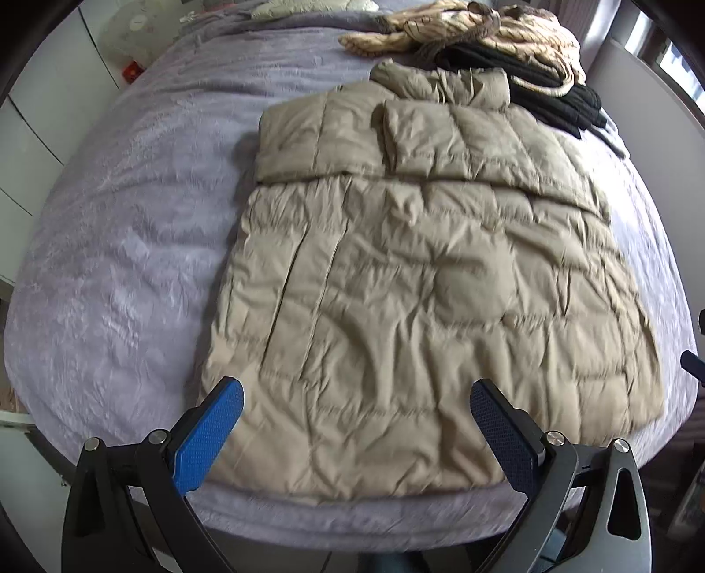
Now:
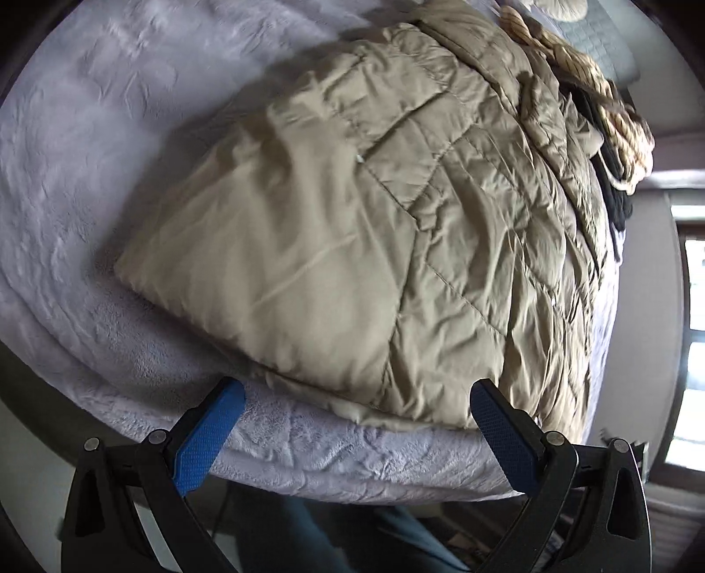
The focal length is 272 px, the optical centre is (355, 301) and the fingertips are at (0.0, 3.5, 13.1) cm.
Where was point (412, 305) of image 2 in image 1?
[317, 439]
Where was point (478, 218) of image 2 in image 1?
[359, 340]
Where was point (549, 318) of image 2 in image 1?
[493, 357]
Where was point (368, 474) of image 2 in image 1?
[365, 532]
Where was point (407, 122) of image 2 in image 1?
[282, 304]
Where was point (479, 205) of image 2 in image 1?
[357, 328]
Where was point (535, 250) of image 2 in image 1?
[448, 307]
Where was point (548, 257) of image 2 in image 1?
[470, 297]
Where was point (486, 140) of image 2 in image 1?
[353, 249]
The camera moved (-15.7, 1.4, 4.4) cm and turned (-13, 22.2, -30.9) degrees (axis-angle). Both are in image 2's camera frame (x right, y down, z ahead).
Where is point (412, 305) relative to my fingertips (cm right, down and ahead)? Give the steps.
Same point in image 1: (317, 439)
Lens distortion: significant, but it mostly cancels in the depth
With the camera's turn undone = (317, 439) rotated by (13, -22.2, 30.9) degrees = (149, 317)
Shift in x = 149 − 412 = -263 px
Pixels from centre = 149 − 355 = -206 px
Depth = (focal length × move right − pixels from centre × move ahead) / shift = (272 × (-15.7) − (-206) × 4.4) / (-263) = (-4270.4 − (-906.4)) / (-263) = -3364 / (-263) = 12.8 cm
Right of the camera = (x − centre x) × depth / focal length = (412 − 355) × 12.8 / 272 = 2.7 cm
Down from the camera = (y − centre y) × depth / focal length = (305 − 301) × 12.8 / 272 = 0.2 cm
Offset = (right, down, depth) − fingertips = (2.7, 0.2, 12.8) − (0.0, 3.5, 13.1) = (2.7, -3.3, -0.3) cm
Between the fingers? no
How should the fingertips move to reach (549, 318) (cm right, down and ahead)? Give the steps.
Same point in image 1: (493, 357)
Lens distortion: too large to triangulate
Depth ≈ 18.8 cm
Right of the camera ≈ 16.5 cm
Down from the camera ≈ 1.4 cm
Offset = (right, down, depth) − fingertips = (16.5, 1.4, 18.8) − (0.0, 3.5, 13.1) = (16.5, -2.1, 5.7) cm
Between the fingers? no
